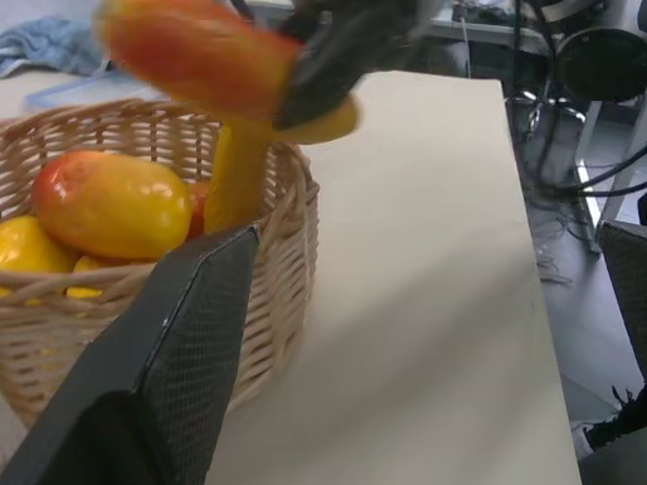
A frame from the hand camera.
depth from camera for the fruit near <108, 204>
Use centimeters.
25.5 centimeters
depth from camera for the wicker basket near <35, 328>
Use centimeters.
17.9 centimeters
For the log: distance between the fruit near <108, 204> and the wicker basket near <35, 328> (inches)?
3.5 inches
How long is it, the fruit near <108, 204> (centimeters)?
8.5 centimeters
